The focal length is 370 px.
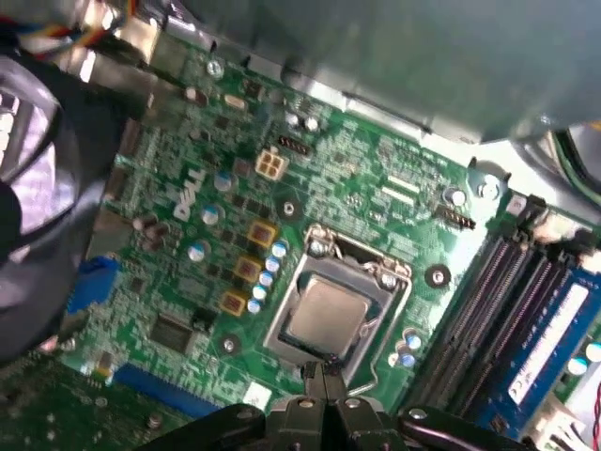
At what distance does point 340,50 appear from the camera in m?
0.12

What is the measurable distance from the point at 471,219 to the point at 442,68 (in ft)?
0.30

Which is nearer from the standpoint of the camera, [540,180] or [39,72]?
[39,72]

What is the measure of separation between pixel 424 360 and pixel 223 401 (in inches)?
4.10

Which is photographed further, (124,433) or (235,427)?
(124,433)

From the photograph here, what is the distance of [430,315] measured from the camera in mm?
174

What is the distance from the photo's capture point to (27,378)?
0.532 feet

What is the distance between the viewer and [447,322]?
172mm

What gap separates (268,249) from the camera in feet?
0.57

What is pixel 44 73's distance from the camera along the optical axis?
3.67 inches

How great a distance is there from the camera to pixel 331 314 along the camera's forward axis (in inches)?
6.83

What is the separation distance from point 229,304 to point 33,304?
0.08 meters

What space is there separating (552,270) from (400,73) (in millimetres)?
111

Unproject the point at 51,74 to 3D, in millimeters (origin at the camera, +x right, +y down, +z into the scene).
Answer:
(-64, -40, 94)

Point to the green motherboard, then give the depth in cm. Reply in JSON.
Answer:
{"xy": [188, 235], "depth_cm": 18.1}

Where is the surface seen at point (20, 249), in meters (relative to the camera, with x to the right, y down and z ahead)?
(-0.090, 0.006, 0.119)

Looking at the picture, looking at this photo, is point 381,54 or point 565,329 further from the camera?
point 565,329

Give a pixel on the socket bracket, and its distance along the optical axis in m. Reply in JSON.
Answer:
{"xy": [337, 303], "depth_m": 0.172}

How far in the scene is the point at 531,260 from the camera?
0.16m
